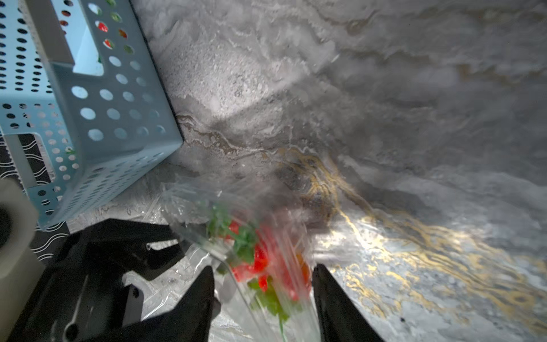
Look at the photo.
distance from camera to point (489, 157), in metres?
Roughly 0.087 m

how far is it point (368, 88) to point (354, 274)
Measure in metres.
Roughly 0.112 m

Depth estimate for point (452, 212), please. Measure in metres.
Roughly 0.098 m

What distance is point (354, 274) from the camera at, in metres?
Roughly 0.132 m

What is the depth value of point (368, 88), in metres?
Roughly 0.105 m

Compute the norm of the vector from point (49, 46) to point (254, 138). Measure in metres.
Roughly 0.140 m

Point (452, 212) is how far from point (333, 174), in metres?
Roughly 0.061 m

